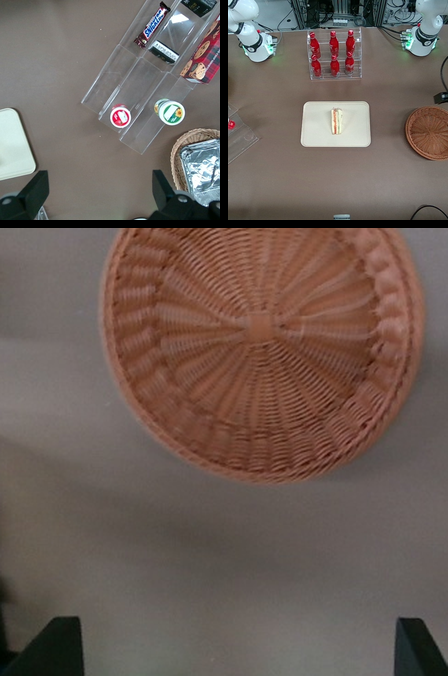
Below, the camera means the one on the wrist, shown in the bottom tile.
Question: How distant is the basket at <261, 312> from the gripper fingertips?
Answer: Close to 398 millimetres.

